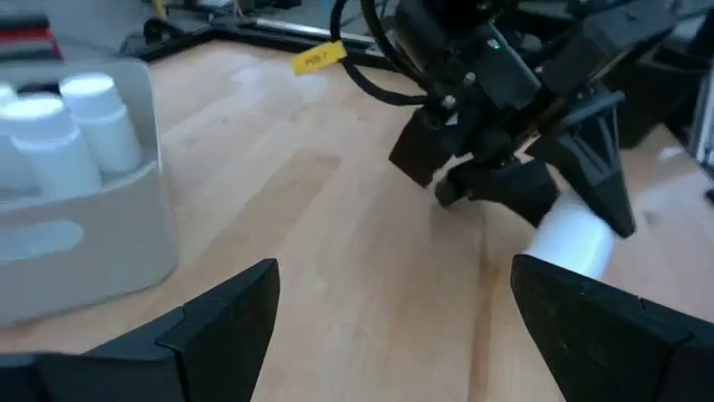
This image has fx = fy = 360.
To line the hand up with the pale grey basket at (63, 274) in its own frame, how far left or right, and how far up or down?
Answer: left by 16.9 centimetres, then down by 4.4 centimetres
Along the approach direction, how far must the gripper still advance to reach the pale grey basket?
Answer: 7.0 centimetres
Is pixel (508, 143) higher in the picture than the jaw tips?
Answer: yes
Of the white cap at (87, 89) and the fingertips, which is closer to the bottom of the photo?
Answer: the fingertips
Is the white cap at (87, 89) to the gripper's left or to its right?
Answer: left
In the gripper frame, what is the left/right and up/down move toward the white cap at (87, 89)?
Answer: left by 21.7 centimetres, then up by 4.5 centimetres
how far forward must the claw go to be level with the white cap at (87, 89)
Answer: 18.7 centimetres
